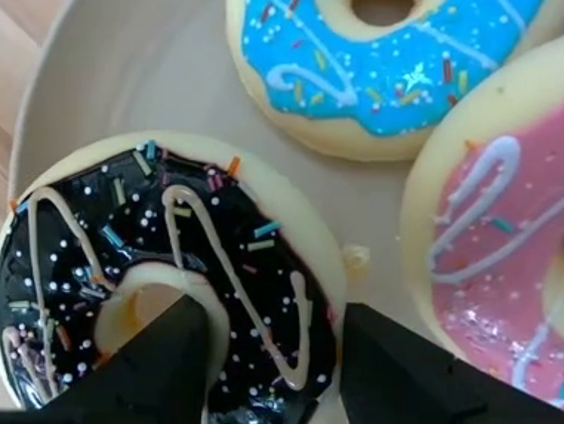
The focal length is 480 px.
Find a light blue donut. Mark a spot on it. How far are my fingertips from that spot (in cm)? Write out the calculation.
Where the fingertips would meet: at (276, 316), depth ~ 11.0 cm
Light blue donut: at (391, 80), depth ~ 11.0 cm
Ahead = object depth - fingertip depth = 11.0 - 11.0 = 0.0 cm
Right of the fingertips ~ 2.6 cm
Down from the fingertips ~ -5.4 cm
Distance = sqrt(ahead**2 + right**2 + down**2) = sqrt(0.0**2 + 2.6**2 + (-5.4)**2) = 6.0 cm
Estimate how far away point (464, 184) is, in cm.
9.3
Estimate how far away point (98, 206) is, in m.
0.10
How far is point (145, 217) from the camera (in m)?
0.10
